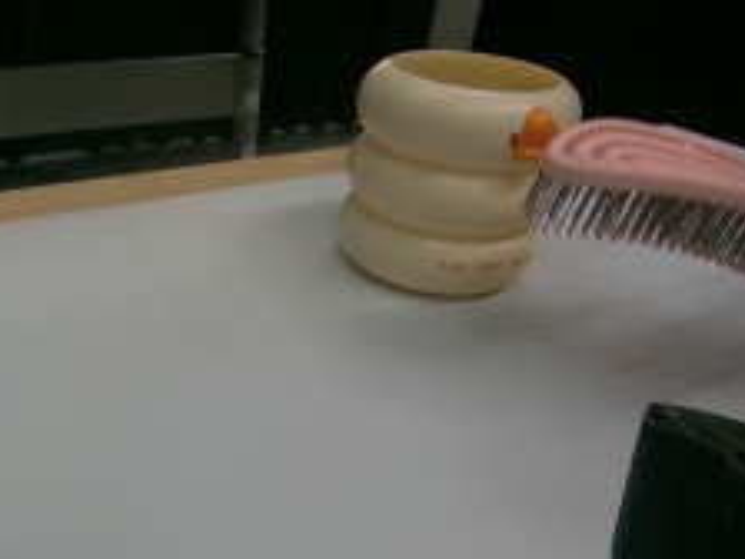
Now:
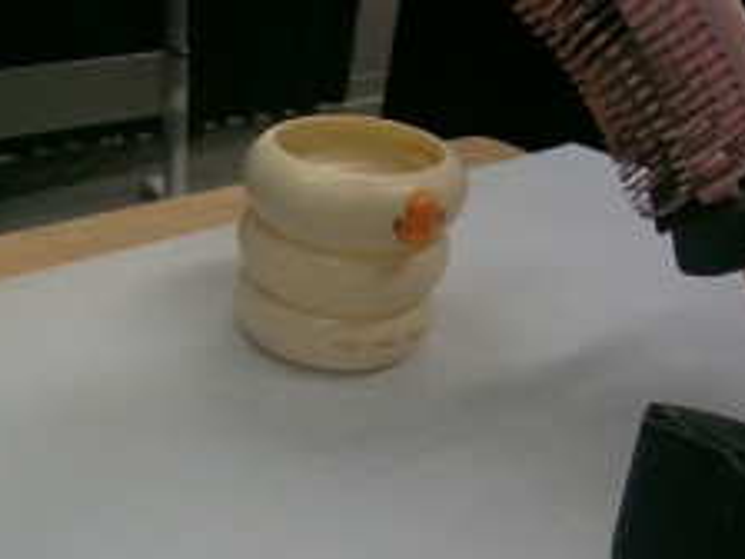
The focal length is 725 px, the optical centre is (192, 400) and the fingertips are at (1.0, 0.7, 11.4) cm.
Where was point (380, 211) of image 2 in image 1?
[498, 126]
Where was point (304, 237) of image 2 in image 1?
[418, 155]
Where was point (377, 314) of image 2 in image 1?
[484, 236]
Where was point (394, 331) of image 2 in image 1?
[498, 255]
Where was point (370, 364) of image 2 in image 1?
[471, 289]
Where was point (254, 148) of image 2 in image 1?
[372, 72]
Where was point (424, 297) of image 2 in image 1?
[529, 227]
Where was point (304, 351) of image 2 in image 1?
[407, 272]
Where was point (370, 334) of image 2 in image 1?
[476, 256]
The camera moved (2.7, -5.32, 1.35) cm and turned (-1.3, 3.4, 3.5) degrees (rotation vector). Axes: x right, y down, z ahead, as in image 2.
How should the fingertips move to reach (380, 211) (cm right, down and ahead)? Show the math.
In image 1: (498, 126)
Lens distortion: small
Without the rotation = (498, 126) rotated by (1.3, -3.4, -3.5) degrees = (434, 97)
Shift in y = 97 - 211 = -114 px
Pixels from centre = 97 - 400 = -303 px
Depth = (focal length × move down - pixels from centre × move ahead) / shift = (725 × (-5.32) - (-303) × 1.35) / (-114) = (-3857 - (-409.05)) / (-114) = -3447.95 / (-114) = 30.2 cm
Right of the camera = (x - centre x) × depth / focal length = (380 - 192) × 30.2 / 725 = 7.8 cm
Down from the camera = (y - centre y) × depth / focal length = (211 - 400) × 30.2 / 725 = -7.9 cm
Offset = (right, down, depth) - fingertips = (7.8, -7.9, 30.2) - (1.0, 0.7, 11.4) = (6.8, -8.6, 18.8) cm
Is that point where the fingertips would close? no
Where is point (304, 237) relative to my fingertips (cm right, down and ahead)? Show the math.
In image 1: (418, 155)
Lens distortion: small
Without the rotation = (418, 155) rotated by (1.3, -3.4, -3.5) degrees = (358, 129)
Shift in y = 129 - 237 = -108 px
Pixels from centre = 129 - 400 = -271 px
Depth = (focal length × move down - pixels from centre × move ahead) / shift = (725 × (-5.32) - (-271) × 1.35) / (-108) = (-3857 - (-365.85)) / (-108) = -3491.15 / (-108) = 32.3 cm
Right of the camera = (x - centre x) × depth / focal length = (304 - 192) × 32.3 / 725 = 5.0 cm
Down from the camera = (y - centre y) × depth / focal length = (237 - 400) × 32.3 / 725 = -7.3 cm
Offset = (right, down, depth) - fingertips = (5.0, -7.3, 32.3) - (1.0, 0.7, 11.4) = (4.0, -8.0, 20.9) cm
Is that point where the fingertips would close? no
